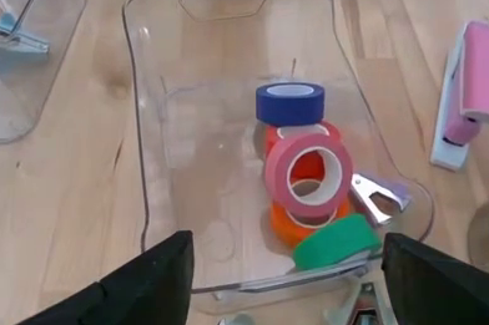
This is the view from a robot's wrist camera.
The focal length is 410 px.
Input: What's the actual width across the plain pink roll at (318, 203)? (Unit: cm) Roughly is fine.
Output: roughly 6 cm
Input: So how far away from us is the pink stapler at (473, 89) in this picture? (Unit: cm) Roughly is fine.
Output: roughly 33 cm
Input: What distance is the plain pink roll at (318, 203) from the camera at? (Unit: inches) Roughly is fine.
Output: roughly 12 in
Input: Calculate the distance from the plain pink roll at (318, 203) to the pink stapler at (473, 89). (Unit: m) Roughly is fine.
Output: roughly 0.17 m
